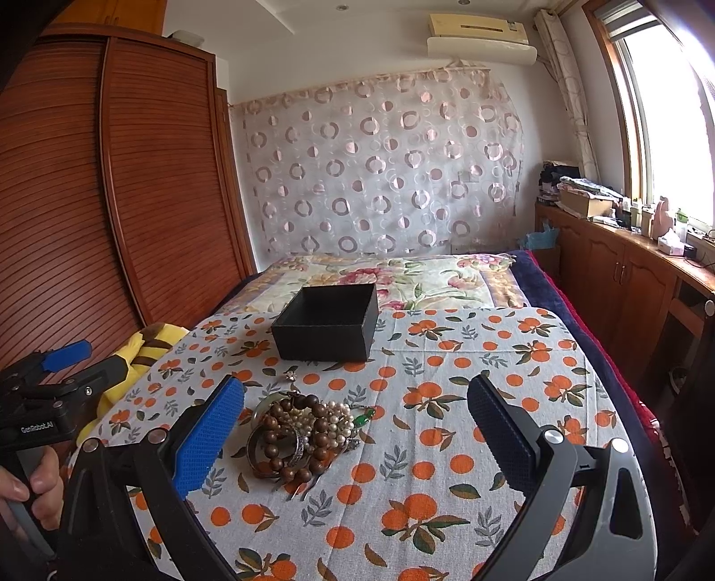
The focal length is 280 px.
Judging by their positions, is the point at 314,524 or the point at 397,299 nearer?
the point at 314,524

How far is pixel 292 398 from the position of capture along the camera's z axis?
0.258 m

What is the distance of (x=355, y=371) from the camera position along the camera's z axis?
0.341m

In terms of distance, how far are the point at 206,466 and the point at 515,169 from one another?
236.3 cm

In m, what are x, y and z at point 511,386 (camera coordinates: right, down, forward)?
(0.176, 0.097, 0.267)

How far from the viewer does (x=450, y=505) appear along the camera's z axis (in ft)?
0.544

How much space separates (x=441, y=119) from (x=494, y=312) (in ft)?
6.362

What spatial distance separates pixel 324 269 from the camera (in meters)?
1.478

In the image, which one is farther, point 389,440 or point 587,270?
point 587,270

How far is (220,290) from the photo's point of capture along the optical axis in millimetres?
1275

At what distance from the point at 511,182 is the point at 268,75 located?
2237 millimetres

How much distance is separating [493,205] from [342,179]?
47.89 inches

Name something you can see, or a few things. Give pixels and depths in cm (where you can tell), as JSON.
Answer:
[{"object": "orange-print cloth", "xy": [447, 447], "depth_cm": 21.9}, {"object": "small green stone", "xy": [362, 420], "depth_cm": 26.6}, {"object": "yellow plush toy", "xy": [150, 347], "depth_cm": 56.7}, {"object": "open black box", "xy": [329, 324]}, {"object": "tiny separate trinket", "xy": [291, 376], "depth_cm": 33.4}]

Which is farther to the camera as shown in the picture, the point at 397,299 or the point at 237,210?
the point at 237,210

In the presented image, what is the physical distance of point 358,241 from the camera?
225.7cm

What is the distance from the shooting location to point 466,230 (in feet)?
6.661

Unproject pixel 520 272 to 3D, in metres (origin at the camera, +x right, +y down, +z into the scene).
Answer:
(0.787, -0.138, 1.147)

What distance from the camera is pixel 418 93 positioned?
1617mm
